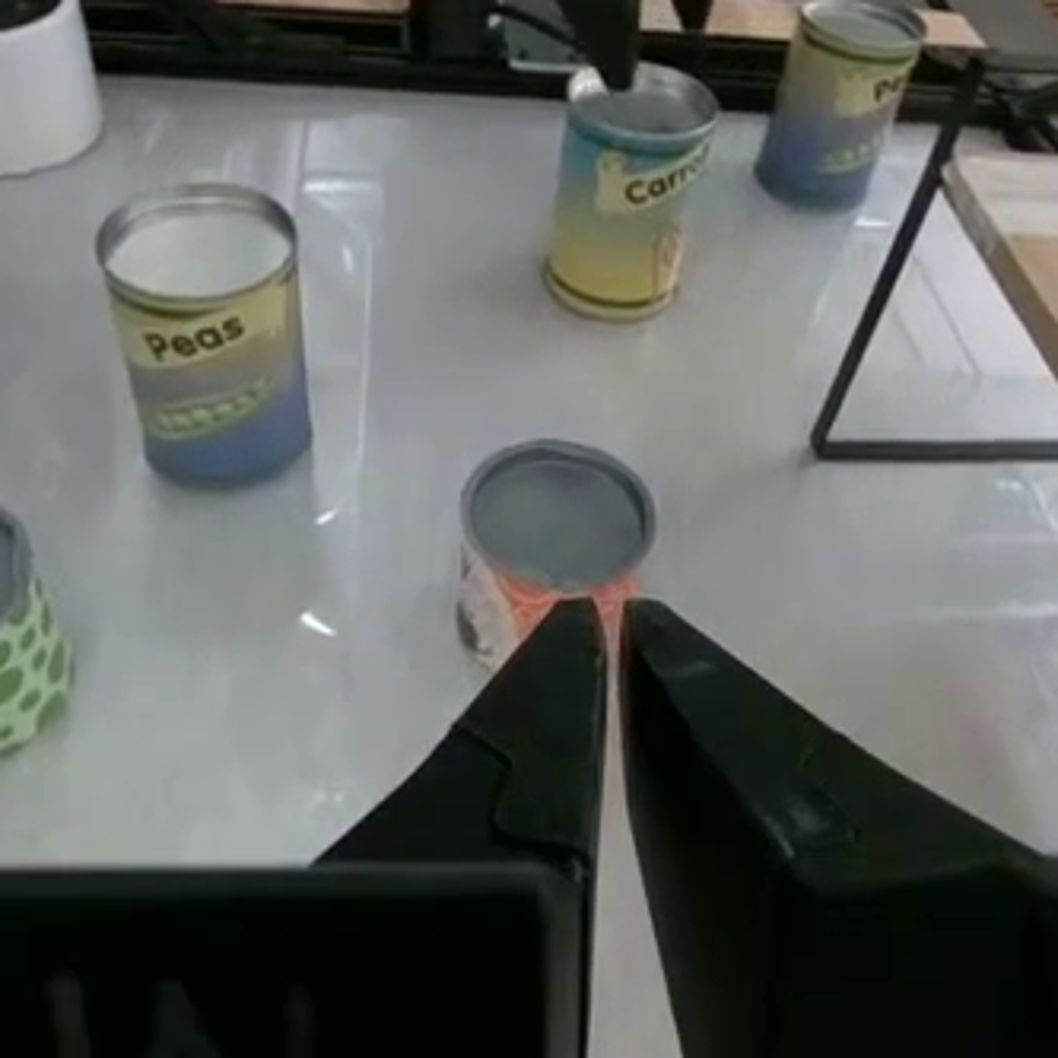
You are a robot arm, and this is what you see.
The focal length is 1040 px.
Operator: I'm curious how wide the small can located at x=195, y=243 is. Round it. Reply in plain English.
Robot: To fit around the small can located at x=195, y=243, the fingers should spread 6 cm.
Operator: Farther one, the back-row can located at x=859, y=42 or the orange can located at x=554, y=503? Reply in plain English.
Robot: Depth comparison of the back-row can located at x=859, y=42 and the orange can located at x=554, y=503: the farther is the back-row can.
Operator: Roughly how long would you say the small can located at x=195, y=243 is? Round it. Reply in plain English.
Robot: A ruler laid along the small can located at x=195, y=243 would read about 11 cm.
